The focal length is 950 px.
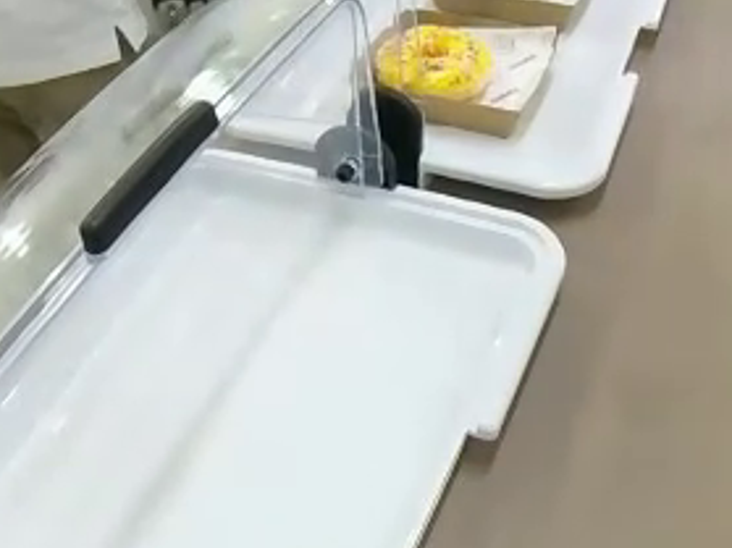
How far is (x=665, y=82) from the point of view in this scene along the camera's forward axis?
0.79 m

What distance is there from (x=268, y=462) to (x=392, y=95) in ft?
0.89

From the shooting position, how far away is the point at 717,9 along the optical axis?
0.90 metres

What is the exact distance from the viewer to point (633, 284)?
606 mm

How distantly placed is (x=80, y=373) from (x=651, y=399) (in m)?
0.34

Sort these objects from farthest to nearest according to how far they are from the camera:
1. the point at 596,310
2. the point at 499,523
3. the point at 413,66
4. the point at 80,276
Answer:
the point at 413,66 → the point at 596,310 → the point at 499,523 → the point at 80,276

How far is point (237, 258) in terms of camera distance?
62.4 cm

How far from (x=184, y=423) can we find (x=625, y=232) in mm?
326

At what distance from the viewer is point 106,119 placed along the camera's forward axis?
17.28 inches

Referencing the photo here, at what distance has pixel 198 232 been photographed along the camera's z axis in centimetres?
64.5

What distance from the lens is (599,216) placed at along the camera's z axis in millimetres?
655

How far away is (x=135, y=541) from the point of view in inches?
18.55

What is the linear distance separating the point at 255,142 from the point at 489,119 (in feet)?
0.57

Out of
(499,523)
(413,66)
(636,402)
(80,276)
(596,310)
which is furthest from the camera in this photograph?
(413,66)

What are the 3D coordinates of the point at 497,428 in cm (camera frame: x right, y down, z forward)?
(6.9, 8.0, 49.1)

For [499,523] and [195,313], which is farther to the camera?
[195,313]

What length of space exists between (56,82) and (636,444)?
87.5 cm

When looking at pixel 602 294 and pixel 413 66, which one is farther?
pixel 413 66

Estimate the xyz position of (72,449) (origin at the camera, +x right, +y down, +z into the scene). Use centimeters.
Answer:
(-16.8, 9.7, 51.7)

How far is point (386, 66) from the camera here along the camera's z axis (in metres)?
0.75

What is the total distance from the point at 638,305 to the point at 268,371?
238mm

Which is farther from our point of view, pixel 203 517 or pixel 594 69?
pixel 594 69

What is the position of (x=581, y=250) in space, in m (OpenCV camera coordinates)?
(0.144, -0.018, 0.629)
